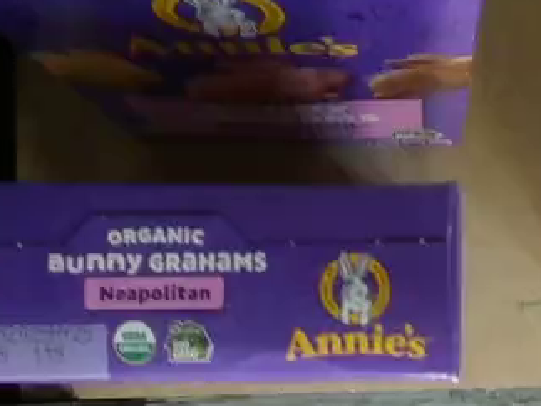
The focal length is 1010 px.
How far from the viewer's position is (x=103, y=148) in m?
0.457

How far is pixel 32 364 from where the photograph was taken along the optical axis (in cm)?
23.4

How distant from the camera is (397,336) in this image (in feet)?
0.726

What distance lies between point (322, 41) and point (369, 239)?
83 mm

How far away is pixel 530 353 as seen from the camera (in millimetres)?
410

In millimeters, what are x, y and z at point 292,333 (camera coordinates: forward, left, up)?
(225, -5, -29)

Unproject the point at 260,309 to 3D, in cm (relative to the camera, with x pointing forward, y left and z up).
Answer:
(22.6, 0.2, -2.4)

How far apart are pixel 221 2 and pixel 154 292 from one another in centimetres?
8.0

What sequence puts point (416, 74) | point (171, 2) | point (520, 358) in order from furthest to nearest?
point (520, 358) > point (416, 74) > point (171, 2)

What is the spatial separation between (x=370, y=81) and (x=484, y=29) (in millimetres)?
129

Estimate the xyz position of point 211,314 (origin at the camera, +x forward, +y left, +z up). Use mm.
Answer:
(228, 13, -25)

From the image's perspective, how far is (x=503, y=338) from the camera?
0.413 m

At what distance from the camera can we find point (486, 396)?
477mm

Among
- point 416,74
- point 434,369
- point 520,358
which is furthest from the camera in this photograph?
point 520,358

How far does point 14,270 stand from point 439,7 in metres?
0.123

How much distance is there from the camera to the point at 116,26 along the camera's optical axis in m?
0.287

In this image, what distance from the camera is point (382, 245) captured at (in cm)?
22.4

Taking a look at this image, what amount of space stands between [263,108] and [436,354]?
16.4cm

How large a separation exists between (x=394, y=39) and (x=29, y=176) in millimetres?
227

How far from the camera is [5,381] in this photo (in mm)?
235

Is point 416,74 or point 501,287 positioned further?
point 501,287

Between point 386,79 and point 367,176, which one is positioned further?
point 367,176
